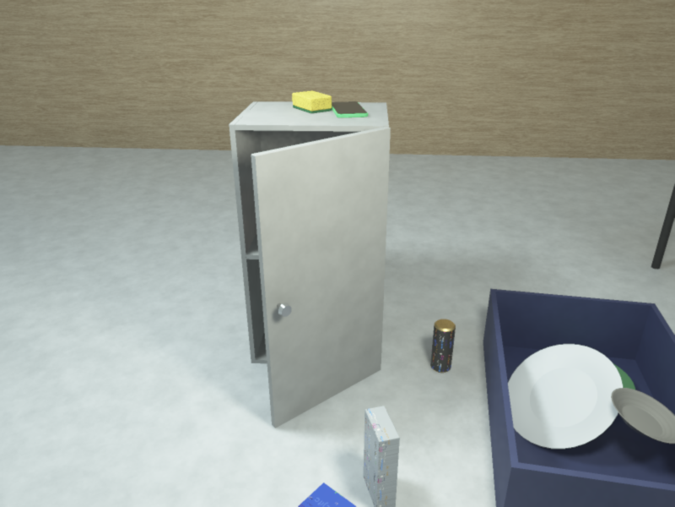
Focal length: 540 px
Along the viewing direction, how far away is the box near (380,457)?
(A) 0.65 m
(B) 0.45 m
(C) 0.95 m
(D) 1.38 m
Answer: C
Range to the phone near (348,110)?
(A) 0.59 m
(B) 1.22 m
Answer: B
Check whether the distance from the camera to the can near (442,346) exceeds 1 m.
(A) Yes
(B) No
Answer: A
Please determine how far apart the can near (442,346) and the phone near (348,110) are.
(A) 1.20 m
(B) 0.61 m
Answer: B
